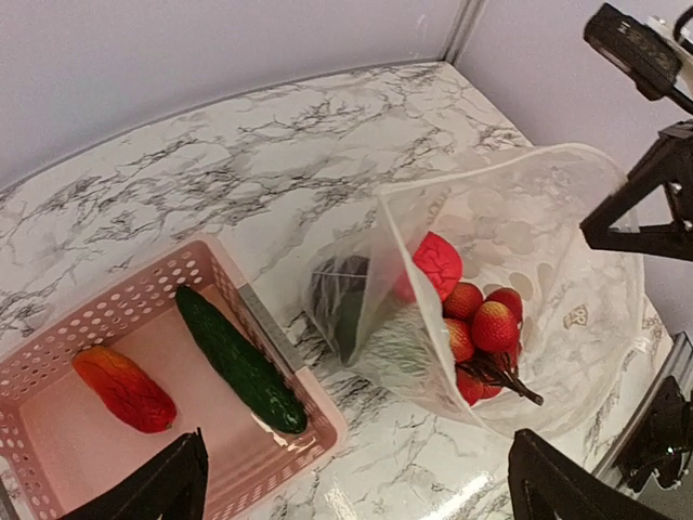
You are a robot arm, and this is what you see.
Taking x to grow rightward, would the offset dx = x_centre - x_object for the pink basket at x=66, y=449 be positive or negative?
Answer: positive
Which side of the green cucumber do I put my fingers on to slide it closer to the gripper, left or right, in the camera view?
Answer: left
